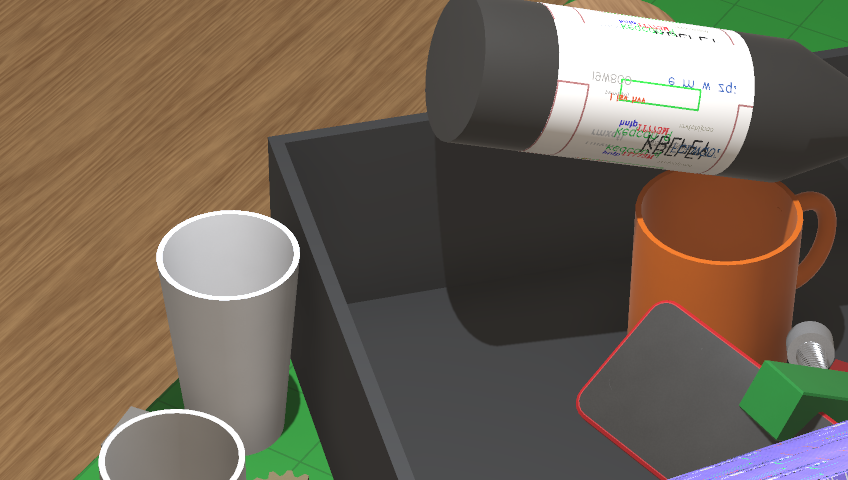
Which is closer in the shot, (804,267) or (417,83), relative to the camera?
(804,267)

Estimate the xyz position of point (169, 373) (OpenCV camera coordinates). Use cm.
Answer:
(-25.6, 13.4, 291.9)

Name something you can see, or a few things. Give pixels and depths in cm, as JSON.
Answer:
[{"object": "bolt", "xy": [810, 345], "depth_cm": 151.5}, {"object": "cup", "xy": [232, 331], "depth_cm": 144.3}]

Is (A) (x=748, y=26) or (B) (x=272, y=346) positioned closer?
(B) (x=272, y=346)

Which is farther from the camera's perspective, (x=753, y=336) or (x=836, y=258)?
(x=836, y=258)

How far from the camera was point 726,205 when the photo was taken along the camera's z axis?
1.564 meters

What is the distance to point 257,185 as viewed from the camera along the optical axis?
3.162 m

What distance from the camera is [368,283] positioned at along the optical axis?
159.5cm

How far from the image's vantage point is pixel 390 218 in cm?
157.0

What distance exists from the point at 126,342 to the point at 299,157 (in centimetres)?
145.5

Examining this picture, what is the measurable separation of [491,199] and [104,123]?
1.717 metres

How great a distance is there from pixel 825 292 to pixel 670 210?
4.43 inches

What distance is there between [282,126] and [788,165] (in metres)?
1.781

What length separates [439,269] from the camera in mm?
1602

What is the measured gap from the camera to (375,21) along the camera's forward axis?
3409 millimetres

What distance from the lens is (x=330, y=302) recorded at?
1.419 m

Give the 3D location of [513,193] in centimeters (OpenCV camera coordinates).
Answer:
(4.9, -2.5, 158.3)

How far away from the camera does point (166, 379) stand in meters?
2.912
